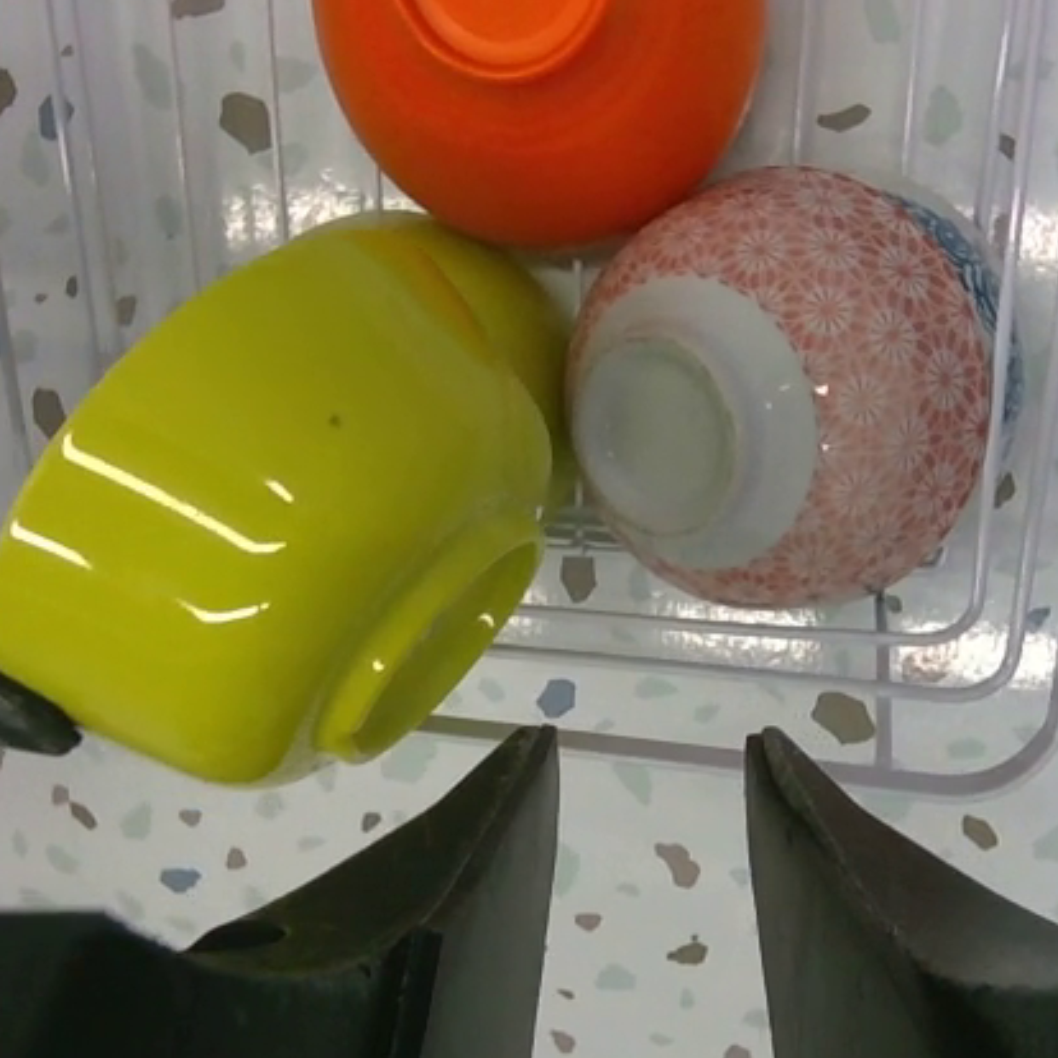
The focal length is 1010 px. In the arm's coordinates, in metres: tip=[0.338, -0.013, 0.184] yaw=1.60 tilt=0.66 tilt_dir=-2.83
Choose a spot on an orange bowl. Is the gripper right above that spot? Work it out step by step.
Orange bowl: at (543, 121)
Going straight down, the gripper lands at: (744, 594)
Offset right in the image ≈ -0.045 m
Offset up in the image ≈ 0.108 m
Image right, in the arm's axes = (cos(yaw), sin(yaw)) = (cos(1.60), sin(1.60)) = (-0.029, 1.000)
Image up, in the arm's axes = (-sin(yaw), cos(yaw)) = (-1.000, -0.029)
Move = offset right * image right + offset up * image up = -0.045 * (-0.029, 1.000) + 0.108 * (-1.000, -0.029) = (-0.107, -0.048) m
New position = tip + move = (0.338, -0.013) + (-0.107, -0.048) = (0.231, -0.061) m
Length of the move = sqrt((-0.107)^2 + (-0.048)^2) = 0.117 m
Lined up (within 0.02 m)? 0.117 >= 0.02, so no
